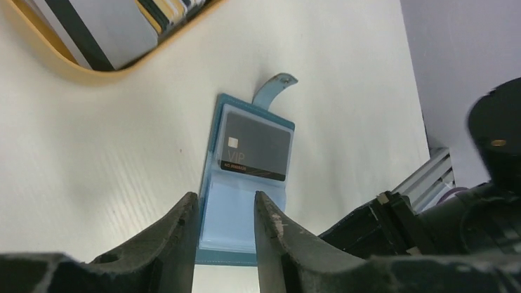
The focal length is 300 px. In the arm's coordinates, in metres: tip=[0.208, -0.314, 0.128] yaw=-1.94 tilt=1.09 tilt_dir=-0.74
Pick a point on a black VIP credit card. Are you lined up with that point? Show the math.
Black VIP credit card: pixel (256, 142)
Going straight down, the gripper lands at: (144, 195)
Gap right in the image: about 0.107 m
Gap up in the image: about 0.050 m
Image right, in the arm's axes = (cos(yaw), sin(yaw)) = (cos(-1.94), sin(-1.94)) = (-0.361, -0.933)
Image up, in the arm's axes = (-sin(yaw), cos(yaw)) = (0.933, -0.361)
Move = gap right * image right + gap up * image up = 0.107 * (-0.361, -0.933) + 0.050 * (0.933, -0.361) = (0.008, -0.118) m
Goal = tip + move = (0.208, -0.314) + (0.008, -0.118) = (0.216, -0.432) m
Length of the move = sqrt(0.008^2 + (-0.118)^2) = 0.118 m
Lined up (within 0.02 m)? 0.118 >= 0.02, so no
